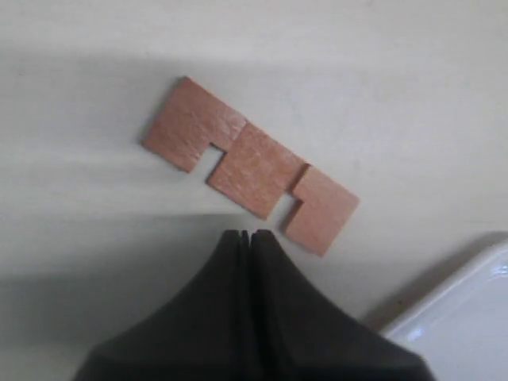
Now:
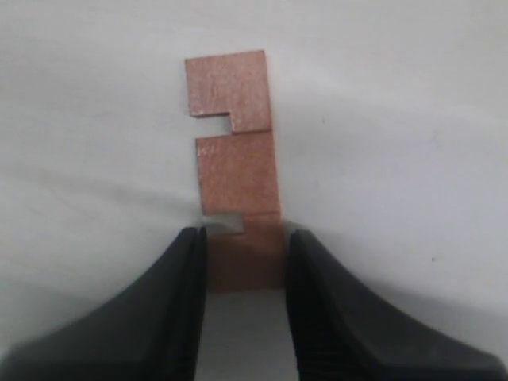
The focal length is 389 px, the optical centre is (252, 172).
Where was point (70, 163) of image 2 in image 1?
out of view
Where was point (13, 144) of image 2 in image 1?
out of view
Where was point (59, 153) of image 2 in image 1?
out of view
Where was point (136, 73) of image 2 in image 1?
out of view
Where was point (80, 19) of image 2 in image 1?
out of view
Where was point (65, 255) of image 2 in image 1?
out of view
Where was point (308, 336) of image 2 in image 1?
on the gripper
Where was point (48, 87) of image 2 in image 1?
out of view
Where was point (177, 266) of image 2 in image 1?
on the gripper
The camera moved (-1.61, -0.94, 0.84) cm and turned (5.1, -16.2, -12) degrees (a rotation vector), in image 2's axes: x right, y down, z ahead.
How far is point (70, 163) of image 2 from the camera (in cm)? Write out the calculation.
In image 1: out of view, so can't triangulate
Estimated depth ≈ 12.8 cm
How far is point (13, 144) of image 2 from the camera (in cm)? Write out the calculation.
In image 1: out of view, so can't triangulate
Estimated depth ≈ 13.0 cm
